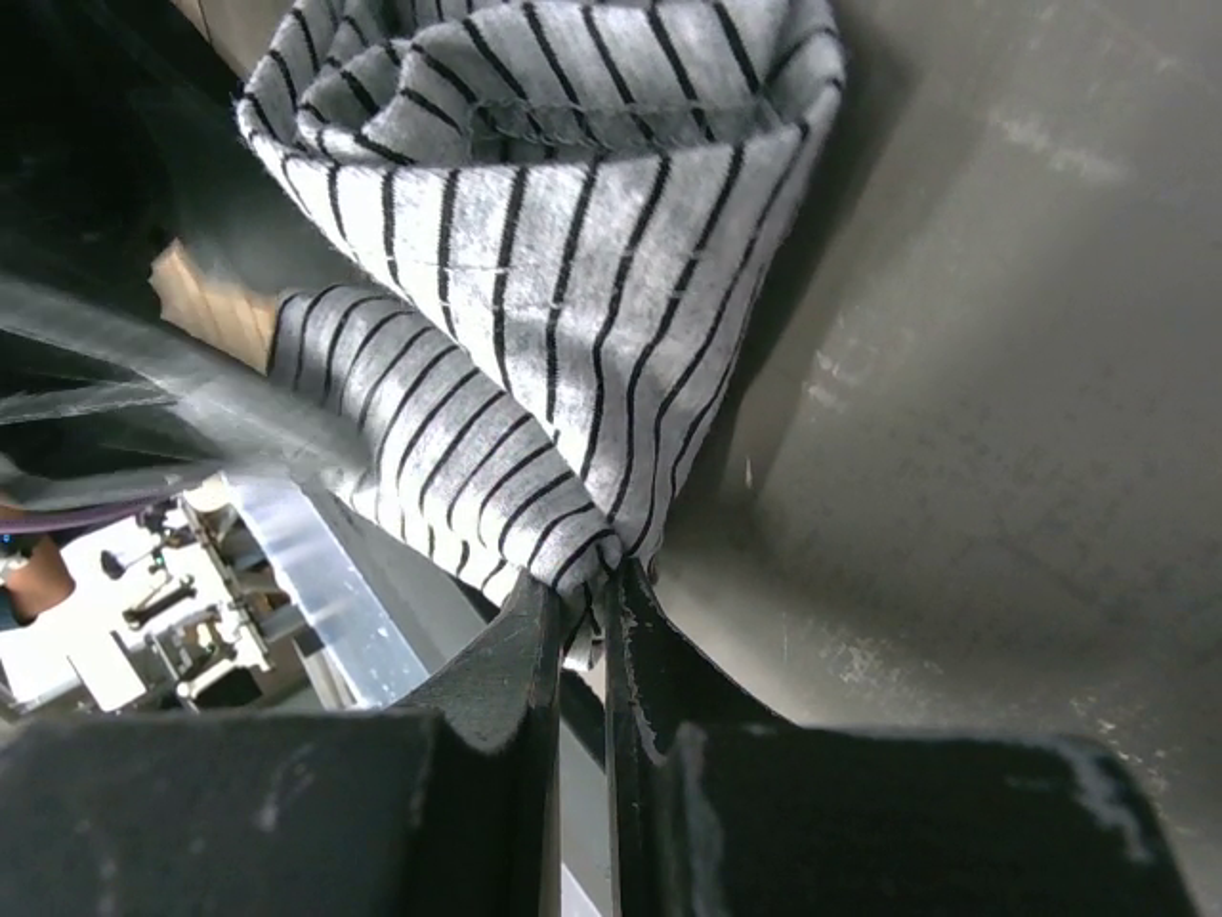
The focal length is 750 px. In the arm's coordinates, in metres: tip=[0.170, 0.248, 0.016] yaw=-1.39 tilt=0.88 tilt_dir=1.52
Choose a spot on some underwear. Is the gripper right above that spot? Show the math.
Underwear: pixel (535, 249)
Spot straight below the gripper: (630, 543)
Error right in the picture ≈ 0.020 m (measured in the arm's xy plane; from this camera angle, the point appears left of the landing spot)
Error up in the picture ≈ 0.080 m
Picture right, in the arm's axes = (cos(yaw), sin(yaw)) = (cos(-1.39), sin(-1.39)) = (0.180, -0.984)
Picture up, in the arm's axes = (-sin(yaw), cos(yaw)) = (0.984, 0.180)
Move = error right × picture right + error up × picture up = 0.020 × (0.180, -0.984) + 0.080 × (0.984, 0.180) = (0.082, -0.005) m
New position = tip + move = (0.170, 0.248) + (0.082, -0.005) = (0.252, 0.243) m
Length of the move = √(0.082² + (-0.005)²) = 0.082 m
Lined up (within 0.02 m)? 0.082 ≥ 0.02, so no
